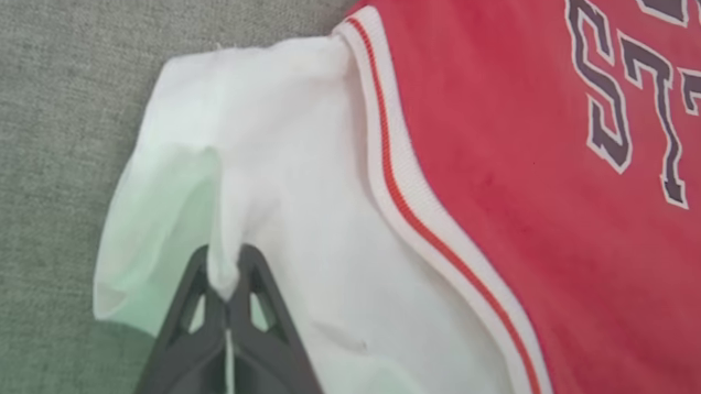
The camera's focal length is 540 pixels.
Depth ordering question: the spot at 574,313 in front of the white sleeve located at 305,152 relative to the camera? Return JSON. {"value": false}
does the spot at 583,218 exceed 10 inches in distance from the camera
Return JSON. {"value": false}
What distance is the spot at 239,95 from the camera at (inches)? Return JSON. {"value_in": 4.6}
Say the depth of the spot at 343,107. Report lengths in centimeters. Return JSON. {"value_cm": 13.6}
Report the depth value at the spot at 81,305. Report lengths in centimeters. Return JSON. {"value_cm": 11.1}
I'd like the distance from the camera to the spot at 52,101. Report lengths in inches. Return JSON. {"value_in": 4.5}
